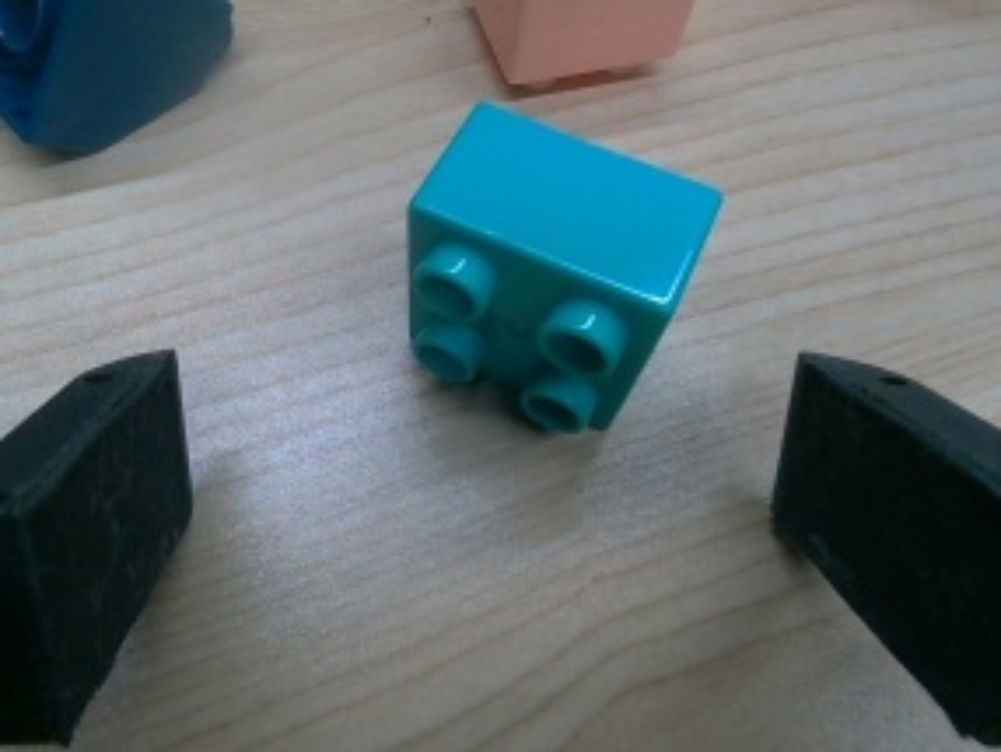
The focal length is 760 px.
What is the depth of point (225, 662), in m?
0.094
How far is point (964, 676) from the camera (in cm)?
6.3
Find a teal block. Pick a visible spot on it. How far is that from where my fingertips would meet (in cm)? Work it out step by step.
Where the fingertips would meet: at (475, 404), depth ≈ 11.4 cm
Teal block: at (561, 285), depth ≈ 8.5 cm
Ahead = object depth - fingertip depth = 8.5 - 11.4 = -2.9 cm
Right of the fingertips ≈ 0.7 cm
Down from the fingertips ≈ -1.5 cm
Total distance = √(ahead² + right² + down²) = √((-2.9)² + 0.7² + (-1.5)²) = 3.3 cm
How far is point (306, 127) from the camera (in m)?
0.136
